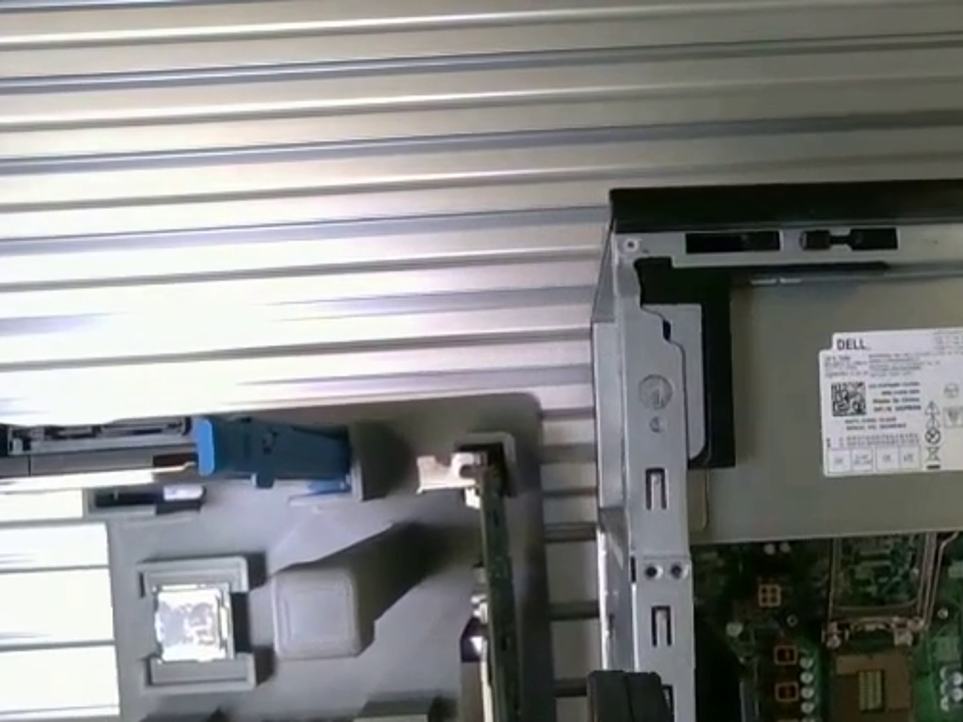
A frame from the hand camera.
Query: Edge to edge, how wide is the small square silver processor chip? (Unit: millimetres) Tell me briefly.
Result: roughly 36 millimetres
